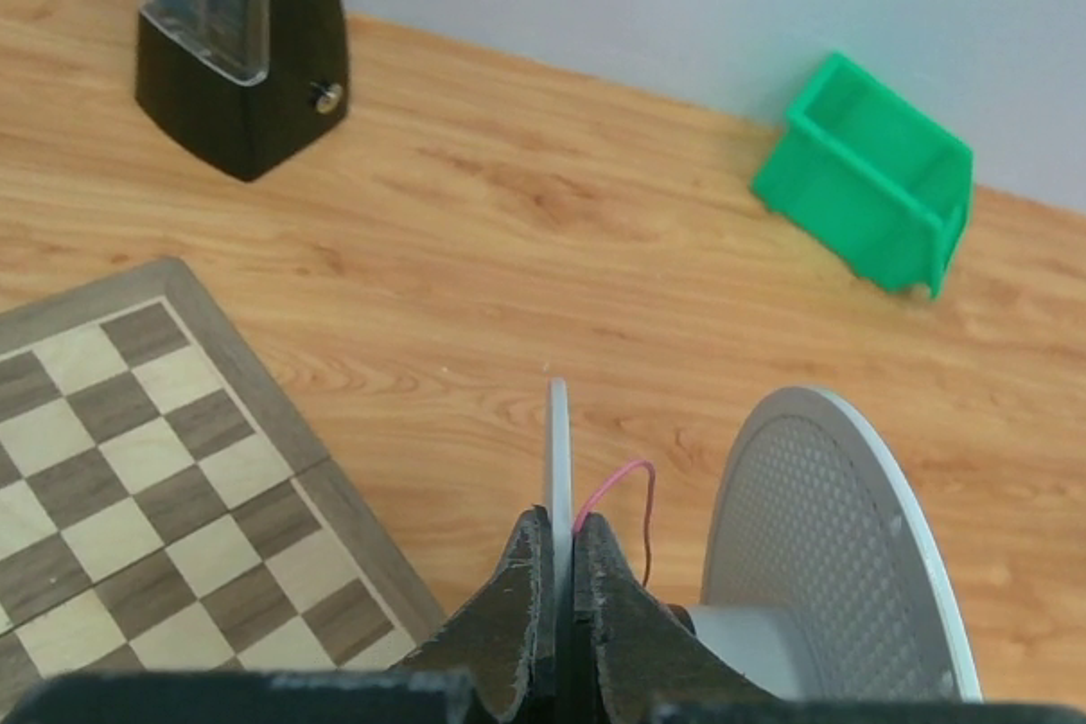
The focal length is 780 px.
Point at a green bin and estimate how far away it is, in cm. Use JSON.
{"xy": [864, 175], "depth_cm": 56.7}
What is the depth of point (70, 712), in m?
0.034
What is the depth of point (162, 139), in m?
0.470
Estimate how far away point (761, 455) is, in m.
0.210
